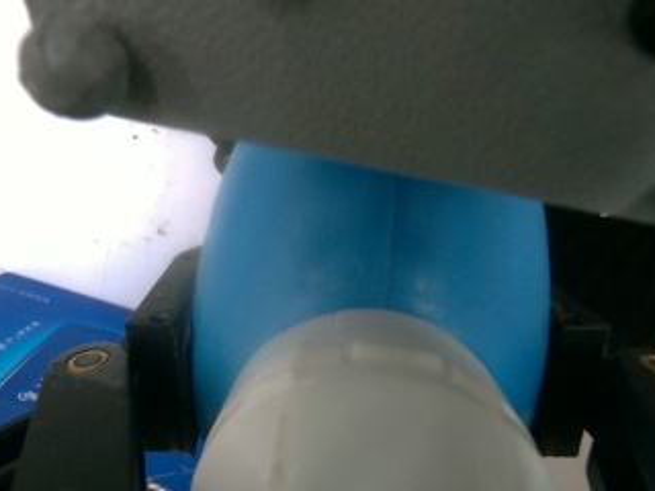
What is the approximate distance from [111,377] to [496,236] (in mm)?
64

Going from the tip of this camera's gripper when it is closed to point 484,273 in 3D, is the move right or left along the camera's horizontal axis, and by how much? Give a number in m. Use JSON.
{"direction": "right", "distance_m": 0.022}

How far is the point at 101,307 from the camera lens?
1.176ft

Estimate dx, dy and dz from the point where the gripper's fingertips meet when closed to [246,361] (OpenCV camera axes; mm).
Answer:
(-15, 11, -44)

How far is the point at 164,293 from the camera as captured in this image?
8.3 cm

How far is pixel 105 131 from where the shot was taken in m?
0.332

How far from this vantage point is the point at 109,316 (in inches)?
13.75

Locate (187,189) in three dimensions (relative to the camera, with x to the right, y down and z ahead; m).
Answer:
(-0.110, -0.044, 0.342)

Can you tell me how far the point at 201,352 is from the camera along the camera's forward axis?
76 mm

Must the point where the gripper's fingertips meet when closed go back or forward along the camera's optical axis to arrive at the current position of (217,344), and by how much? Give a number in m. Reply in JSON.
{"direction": "back", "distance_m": 0.040}

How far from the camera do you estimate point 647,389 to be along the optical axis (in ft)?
0.216

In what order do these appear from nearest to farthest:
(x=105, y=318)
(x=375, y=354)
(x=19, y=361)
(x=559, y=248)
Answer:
(x=375, y=354)
(x=19, y=361)
(x=105, y=318)
(x=559, y=248)

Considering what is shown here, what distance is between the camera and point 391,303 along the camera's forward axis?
0.215 ft

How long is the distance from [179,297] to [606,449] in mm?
74

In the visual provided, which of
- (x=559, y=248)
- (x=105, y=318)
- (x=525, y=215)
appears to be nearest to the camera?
(x=525, y=215)

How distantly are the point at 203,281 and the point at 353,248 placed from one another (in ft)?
0.096

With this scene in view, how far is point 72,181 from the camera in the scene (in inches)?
13.51

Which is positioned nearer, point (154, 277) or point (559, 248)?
point (154, 277)

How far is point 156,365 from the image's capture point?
7.4 centimetres

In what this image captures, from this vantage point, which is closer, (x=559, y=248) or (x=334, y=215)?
(x=334, y=215)

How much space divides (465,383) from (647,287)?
1.574ft

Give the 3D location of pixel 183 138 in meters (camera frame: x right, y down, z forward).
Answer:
(-0.110, -0.082, 0.332)

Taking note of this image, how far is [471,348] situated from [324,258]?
2.6cm

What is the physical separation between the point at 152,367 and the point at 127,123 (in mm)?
306

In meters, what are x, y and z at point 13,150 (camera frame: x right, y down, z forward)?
(-0.252, -0.076, 0.338)

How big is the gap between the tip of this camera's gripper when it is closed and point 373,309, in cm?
4.9

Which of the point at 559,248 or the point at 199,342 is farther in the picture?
the point at 559,248
